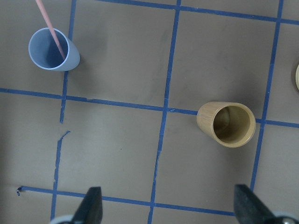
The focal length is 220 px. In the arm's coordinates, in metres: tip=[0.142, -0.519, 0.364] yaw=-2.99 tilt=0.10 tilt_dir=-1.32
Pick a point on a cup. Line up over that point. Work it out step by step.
Cup: at (53, 49)
Going straight down, the gripper lands at: (157, 134)
Gap right in the image ≈ -0.228 m
Gap up in the image ≈ 0.200 m
Image right, in the arm's axes = (cos(yaw), sin(yaw)) = (cos(-2.99), sin(-2.99)) = (-0.989, -0.151)
Image up, in the arm's axes = (-sin(yaw), cos(yaw)) = (0.151, -0.989)
Move = gap right · image right + gap up · image up = -0.228 · (-0.989, -0.151) + 0.200 · (0.151, -0.989) = (0.256, -0.163) m
Goal = tip + move = (0.142, -0.519) + (0.256, -0.163) = (0.398, -0.682) m
Distance to move = √(0.256² + (-0.163)²) = 0.303 m
Lined up before moving (within 0.02 m)? 0.303 ≥ 0.02, so no
